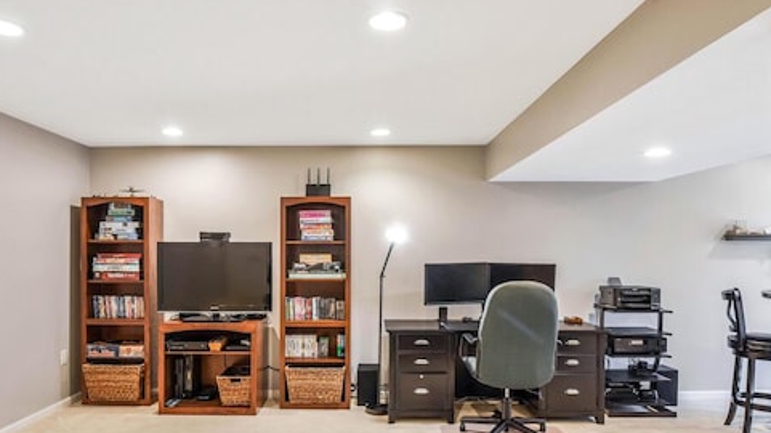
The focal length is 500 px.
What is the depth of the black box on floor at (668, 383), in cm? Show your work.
Edges: (667, 365), (666, 405)
Real span ≈ 34.4 cm
Apparent span = sqrt((667 - 666)^2 + (405 - 365)^2) = 40 px
Distance from the camera = focal length * real span / apparent span = 500 * 34.4 / 40 = 430.0 cm
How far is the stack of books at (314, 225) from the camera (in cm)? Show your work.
Edges: (298, 225), (333, 225)
Real span ≈ 31.1 cm
Apparent span = 333 - 298 = 35 px
Distance from the camera = focal length * real span / apparent span = 500 * 31.1 / 35 = 444.3 cm
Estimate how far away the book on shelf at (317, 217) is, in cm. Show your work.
Edges: (298, 217), (332, 216)
Real span ≈ 30.3 cm
Apparent span = sqrt((332 - 298)^2 + (217 - 216)^2) = 34 px
Distance from the camera = focal length * real span / apparent span = 500 * 30.3 / 34 = 445.6 cm
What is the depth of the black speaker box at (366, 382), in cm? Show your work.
Edges: (367, 362), (366, 406)
Real span ≈ 37.2 cm
Apparent span = sqrt((367 - 366)^2 + (406 - 362)^2) = 44 px
Distance from the camera = focal length * real span / apparent span = 500 * 37.2 / 44 = 422.7 cm
